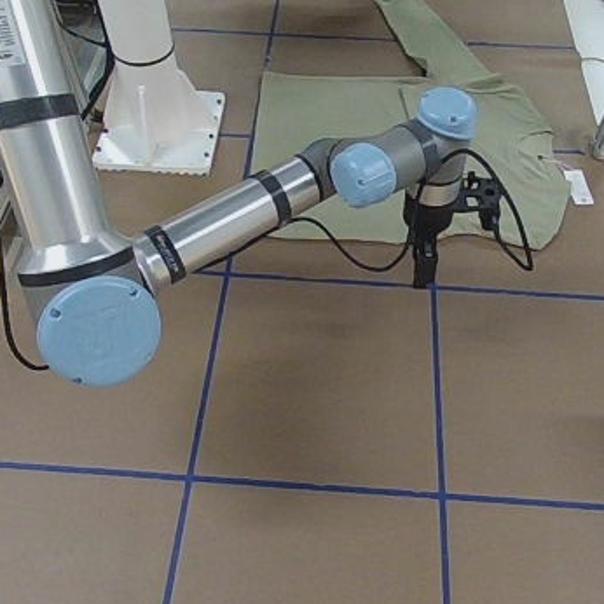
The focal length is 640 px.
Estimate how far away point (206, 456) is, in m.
1.039
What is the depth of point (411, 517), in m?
0.984
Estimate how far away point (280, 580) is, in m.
0.933
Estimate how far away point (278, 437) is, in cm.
106.0
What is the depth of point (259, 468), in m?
1.027
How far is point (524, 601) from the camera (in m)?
0.918
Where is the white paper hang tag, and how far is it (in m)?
(580, 189), 1.387 m
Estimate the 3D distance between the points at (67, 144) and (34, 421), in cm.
62.9
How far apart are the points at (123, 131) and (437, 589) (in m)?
1.132
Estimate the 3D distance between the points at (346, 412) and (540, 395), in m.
0.335
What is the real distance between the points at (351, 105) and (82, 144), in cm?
101.4
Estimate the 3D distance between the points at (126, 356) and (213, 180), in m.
0.816
